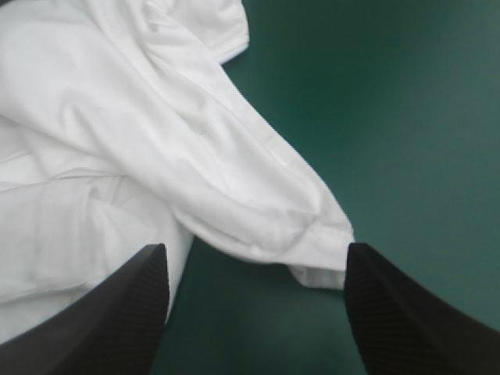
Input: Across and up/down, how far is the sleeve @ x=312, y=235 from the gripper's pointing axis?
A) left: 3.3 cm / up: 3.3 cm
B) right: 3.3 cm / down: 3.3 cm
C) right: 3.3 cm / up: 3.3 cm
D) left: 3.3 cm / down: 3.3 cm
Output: B
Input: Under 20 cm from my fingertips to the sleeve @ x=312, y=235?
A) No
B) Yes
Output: B
